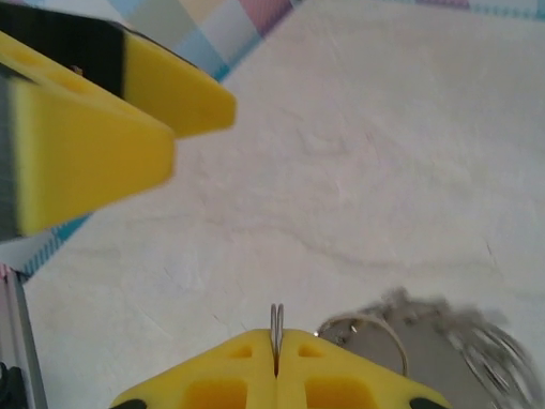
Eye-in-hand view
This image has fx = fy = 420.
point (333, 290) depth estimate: 39.9 cm
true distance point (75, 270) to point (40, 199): 59.7 cm
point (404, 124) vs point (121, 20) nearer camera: point (404, 124)
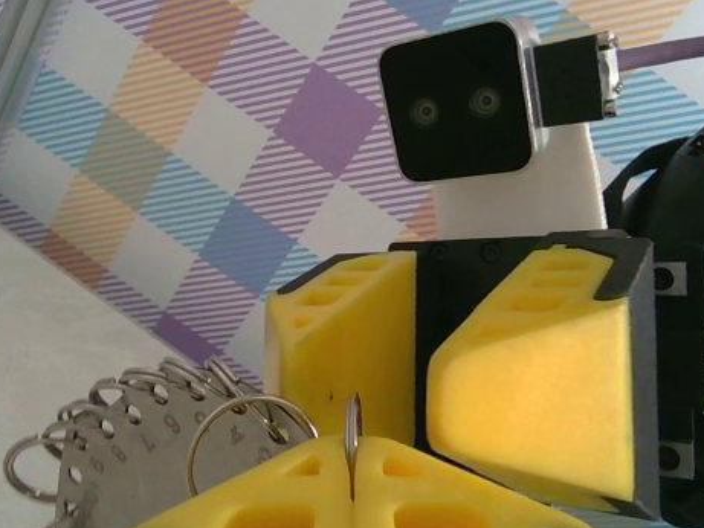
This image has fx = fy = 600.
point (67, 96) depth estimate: 67.9 cm
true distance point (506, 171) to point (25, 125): 69.6 cm
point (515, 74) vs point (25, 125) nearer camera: point (515, 74)
